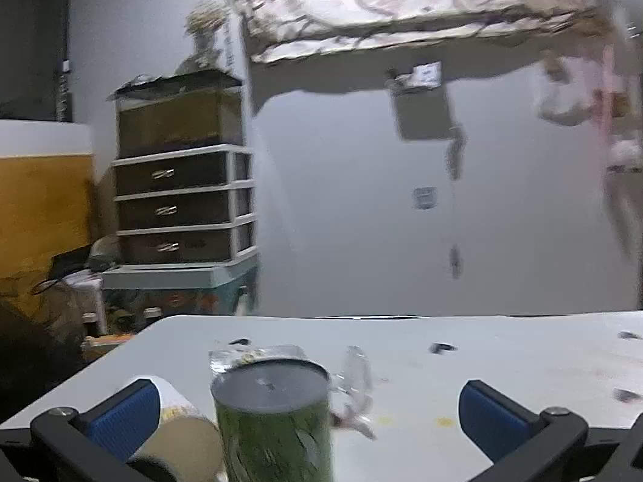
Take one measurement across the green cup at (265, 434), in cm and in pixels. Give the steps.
Physical size: about 6.6 cm
Edges: (221, 436), (331, 433)
Size in the image = sqrt((331 - 221)^2 + (436 - 433)^2) = 110 px
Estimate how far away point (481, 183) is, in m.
1.113
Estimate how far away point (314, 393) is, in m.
0.262
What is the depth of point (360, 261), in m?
1.234
